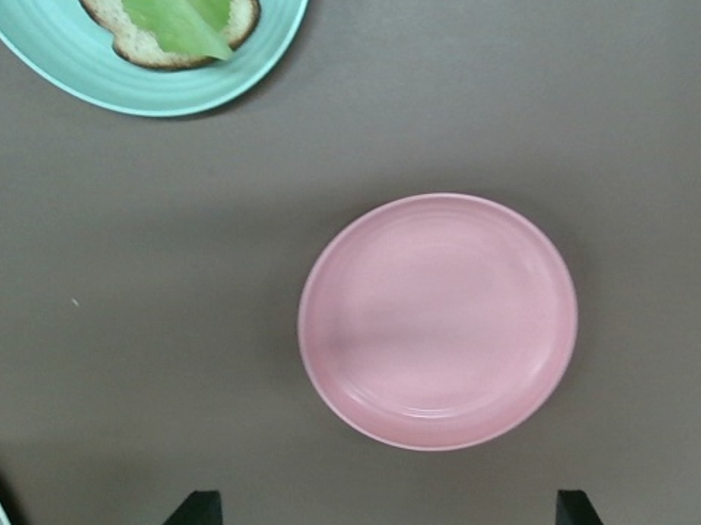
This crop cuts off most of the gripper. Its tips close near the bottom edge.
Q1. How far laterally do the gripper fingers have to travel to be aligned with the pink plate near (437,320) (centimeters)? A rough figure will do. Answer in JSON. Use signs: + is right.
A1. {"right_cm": 2}

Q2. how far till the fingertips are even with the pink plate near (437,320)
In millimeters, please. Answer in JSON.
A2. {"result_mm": 263}

